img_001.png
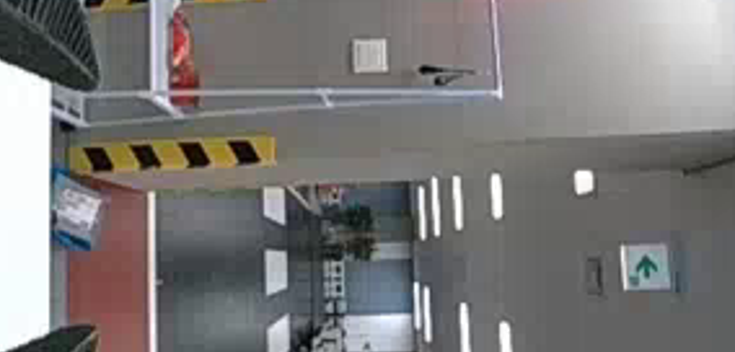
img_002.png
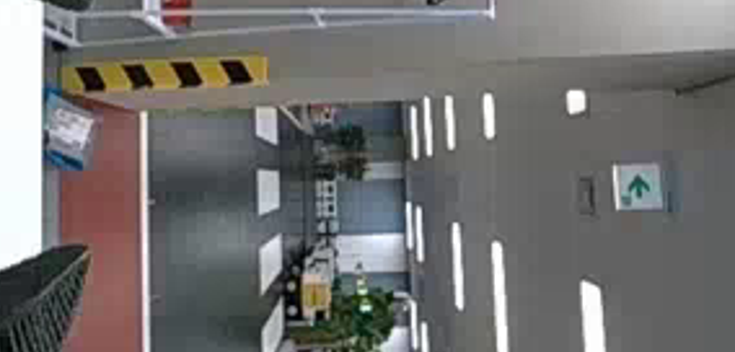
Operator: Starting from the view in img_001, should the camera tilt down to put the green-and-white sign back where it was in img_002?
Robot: Yes
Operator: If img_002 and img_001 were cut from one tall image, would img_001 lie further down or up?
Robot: Up
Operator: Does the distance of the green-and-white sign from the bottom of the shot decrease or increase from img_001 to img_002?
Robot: Increase
